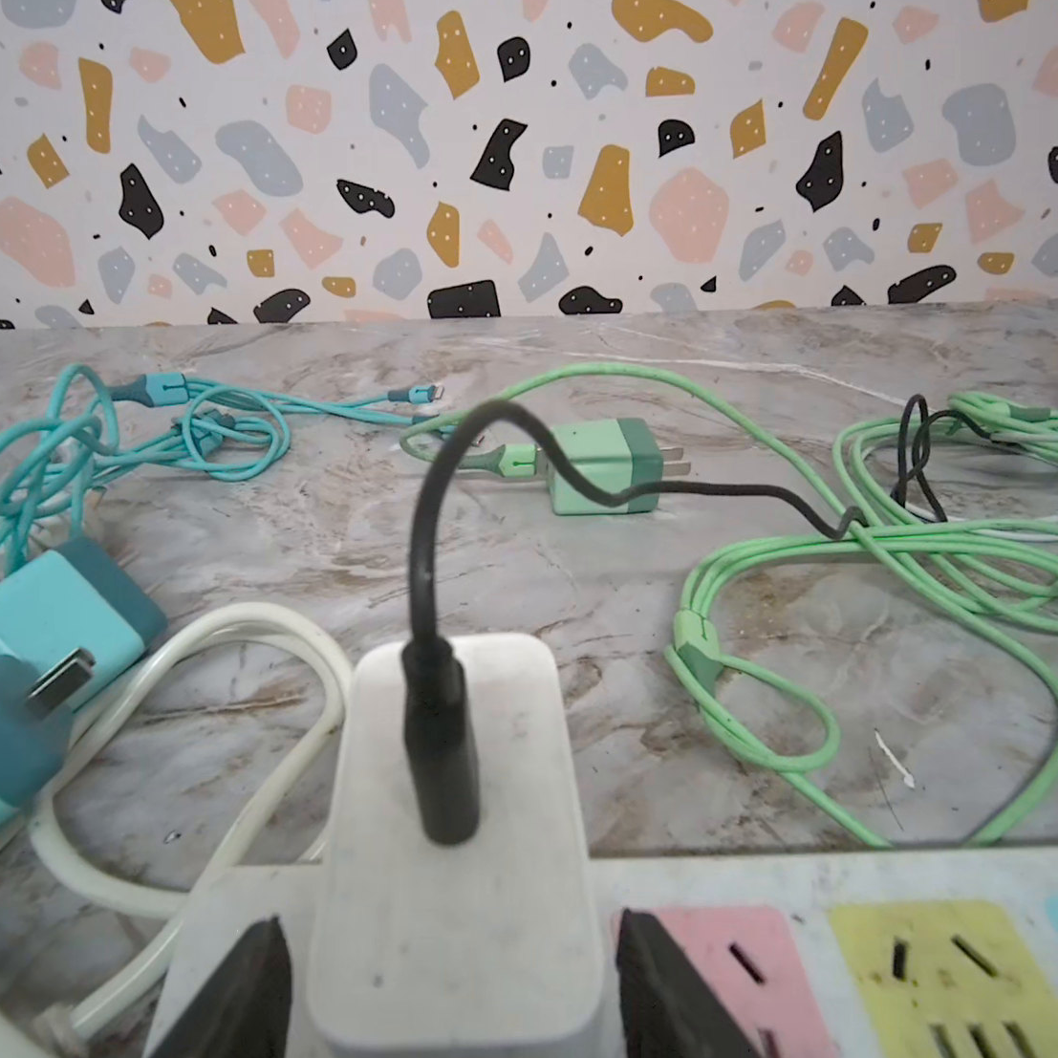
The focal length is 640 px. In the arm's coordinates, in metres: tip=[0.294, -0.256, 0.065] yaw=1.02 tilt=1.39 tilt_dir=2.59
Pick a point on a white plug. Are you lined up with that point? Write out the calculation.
White plug: pixel (494, 885)
Spot straight below the gripper: (459, 948)
Offset right in the image ≈ 0.003 m
Offset up in the image ≈ -0.007 m, ignoring height (the point only appears above the landing spot because of the viewpoint)
Image right, in the arm's axes = (cos(yaw), sin(yaw)) = (cos(1.02), sin(1.02)) = (0.523, 0.852)
Image up, in the arm's axes = (-sin(yaw), cos(yaw)) = (-0.852, 0.523)
Move = offset right * image right + offset up * image up = 0.003 * (0.523, 0.852) + (-0.007) * (-0.852, 0.523) = (0.008, -0.001) m
New position = tip + move = (0.294, -0.256) + (0.008, -0.001) = (0.302, -0.257) m
Distance to move = sqrt(0.008^2 + (-0.001)^2) = 0.008 m
Lined up (within 0.02 m)? 0.008 < 0.02, so yes
